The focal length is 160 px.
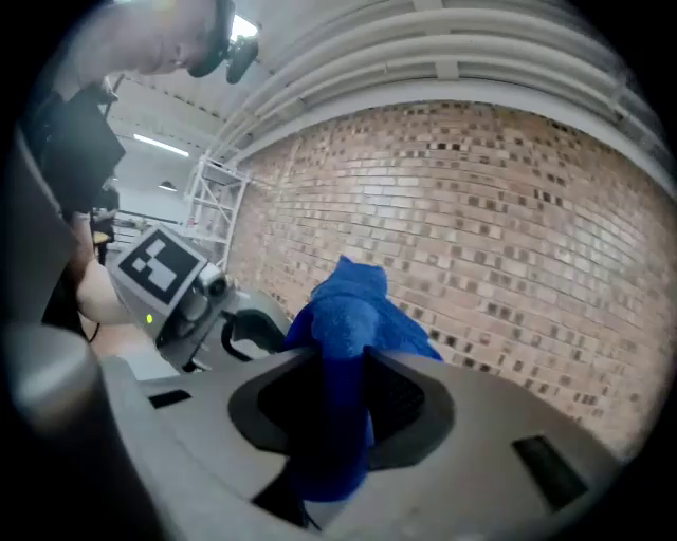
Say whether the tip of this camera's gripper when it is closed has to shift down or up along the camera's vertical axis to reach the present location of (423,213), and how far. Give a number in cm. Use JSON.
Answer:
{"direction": "up", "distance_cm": 30.4}

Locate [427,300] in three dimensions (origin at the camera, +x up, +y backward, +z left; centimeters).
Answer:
(-14.6, -63.5, -38.8)

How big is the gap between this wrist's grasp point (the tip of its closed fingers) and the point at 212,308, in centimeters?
11.5

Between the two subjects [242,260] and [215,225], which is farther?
[215,225]

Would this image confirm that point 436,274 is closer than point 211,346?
No

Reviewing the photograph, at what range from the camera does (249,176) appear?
6.102ft

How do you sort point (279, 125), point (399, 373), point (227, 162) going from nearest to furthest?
point (399, 373) → point (279, 125) → point (227, 162)

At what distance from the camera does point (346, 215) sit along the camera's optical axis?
0.918 metres

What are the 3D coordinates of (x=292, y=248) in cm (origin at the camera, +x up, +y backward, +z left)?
(13.9, -116.3, 35.0)

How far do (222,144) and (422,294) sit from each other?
12.093 feet

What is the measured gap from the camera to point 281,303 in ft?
3.876

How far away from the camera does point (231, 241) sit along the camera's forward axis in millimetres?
1925

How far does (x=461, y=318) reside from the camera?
546 mm

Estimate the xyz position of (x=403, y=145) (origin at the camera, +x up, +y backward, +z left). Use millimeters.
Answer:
(705, -748, -371)

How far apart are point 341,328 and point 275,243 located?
1.341m

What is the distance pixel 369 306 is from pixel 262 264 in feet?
4.827

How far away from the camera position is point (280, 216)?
4.268 ft

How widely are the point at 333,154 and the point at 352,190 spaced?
407 mm

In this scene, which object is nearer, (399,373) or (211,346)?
(399,373)

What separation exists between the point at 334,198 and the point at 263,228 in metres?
0.849

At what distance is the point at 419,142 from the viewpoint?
696 millimetres

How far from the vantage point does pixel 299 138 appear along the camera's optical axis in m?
1.317

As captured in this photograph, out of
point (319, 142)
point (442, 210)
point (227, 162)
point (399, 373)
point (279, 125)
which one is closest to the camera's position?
point (399, 373)

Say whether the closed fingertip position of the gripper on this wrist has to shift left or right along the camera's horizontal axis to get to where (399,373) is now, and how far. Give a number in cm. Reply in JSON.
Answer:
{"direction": "right", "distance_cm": 3.6}

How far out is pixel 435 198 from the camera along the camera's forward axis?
0.648m

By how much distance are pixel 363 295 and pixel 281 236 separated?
1.273 metres

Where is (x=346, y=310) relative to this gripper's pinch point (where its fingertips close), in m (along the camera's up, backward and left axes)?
(0.024, 0.000, -0.012)
